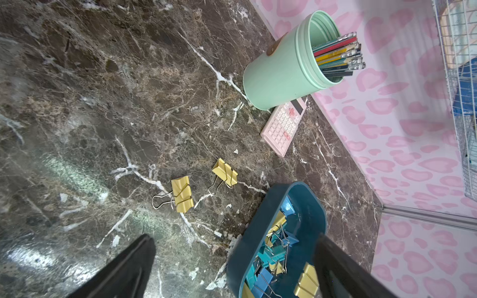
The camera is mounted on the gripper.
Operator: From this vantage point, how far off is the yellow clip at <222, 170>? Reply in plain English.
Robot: The yellow clip at <222, 170> appears at a camera distance of 0.30 m.
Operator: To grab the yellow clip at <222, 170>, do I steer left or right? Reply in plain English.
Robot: To grasp the yellow clip at <222, 170>, the jaws have to slide left.
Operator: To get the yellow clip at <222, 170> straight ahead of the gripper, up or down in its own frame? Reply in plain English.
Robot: In the gripper frame, pointing straight at the yellow clip at <222, 170> requires the gripper to move down.
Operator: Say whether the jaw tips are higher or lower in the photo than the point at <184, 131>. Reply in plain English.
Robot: In the photo, the jaw tips appear lower than the point at <184, 131>.
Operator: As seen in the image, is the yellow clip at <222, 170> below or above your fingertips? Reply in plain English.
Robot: In the image, the yellow clip at <222, 170> is above the fingertips.
